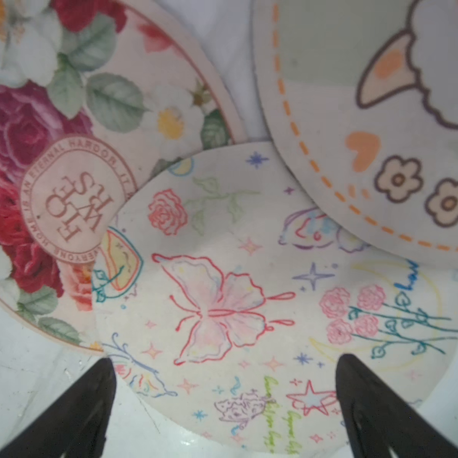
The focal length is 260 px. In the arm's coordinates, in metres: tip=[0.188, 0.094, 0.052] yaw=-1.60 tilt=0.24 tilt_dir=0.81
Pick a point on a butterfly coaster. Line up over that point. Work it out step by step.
Butterfly coaster: at (219, 301)
Going straight down, the gripper lands at: (239, 305)
Gap right in the image ≈ -0.011 m
Gap up in the image ≈ 0.002 m
Image right, in the arm's axes = (cos(yaw), sin(yaw)) = (cos(-1.60), sin(-1.60)) = (-0.029, -1.000)
Image up, in the arm's axes = (-sin(yaw), cos(yaw)) = (1.000, -0.029)
Move = gap right × image right + gap up × image up = -0.011 × (-0.029, -1.000) + 0.002 × (1.000, -0.029) = (0.002, 0.011) m
Target = tip + move = (0.188, 0.094) + (0.002, 0.011) = (0.190, 0.105) m
Length of the move = √(0.002² + 0.011²) = 0.011 m
Lined up to begin with (within 0.02 m)? 0.011 < 0.02, so yes
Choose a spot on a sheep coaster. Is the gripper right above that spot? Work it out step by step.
Sheep coaster: at (416, 138)
Going straight down, the gripper lands at: (239, 305)
Gap right in the image ≈ 0.067 m
Gap up in the image ≈ 0.077 m
Image right, in the arm's axes = (cos(yaw), sin(yaw)) = (cos(-1.60), sin(-1.60)) = (-0.029, -1.000)
Image up, in the arm's axes = (-sin(yaw), cos(yaw)) = (1.000, -0.029)
Move = gap right × image right + gap up × image up = 0.067 × (-0.029, -1.000) + 0.077 × (1.000, -0.029) = (0.075, -0.069) m
Target = tip + move = (0.188, 0.094) + (0.075, -0.069) = (0.263, 0.025) m
Length of the move = √(0.075² + (-0.069)²) = 0.102 m
Lined up (within 0.02 m)? 0.102 ≥ 0.02, so no
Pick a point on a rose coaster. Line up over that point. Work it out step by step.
Rose coaster: at (21, 138)
Going straight down, the gripper lands at: (239, 305)
Gap right in the image ≈ -0.108 m
Gap up in the image ≈ 0.077 m
Image right, in the arm's axes = (cos(yaw), sin(yaw)) = (cos(-1.60), sin(-1.60)) = (-0.029, -1.000)
Image up, in the arm's axes = (-sin(yaw), cos(yaw)) = (1.000, -0.029)
Move = gap right × image right + gap up × image up = -0.108 × (-0.029, -1.000) + 0.077 × (1.000, -0.029) = (0.080, 0.106) m
Target = tip + move = (0.188, 0.094) + (0.080, 0.106) = (0.268, 0.200) m
Length of the move = √(0.080² + 0.106²) = 0.133 m
Lined up to begin with (within 0.02 m)? 0.133 ≥ 0.02, so no
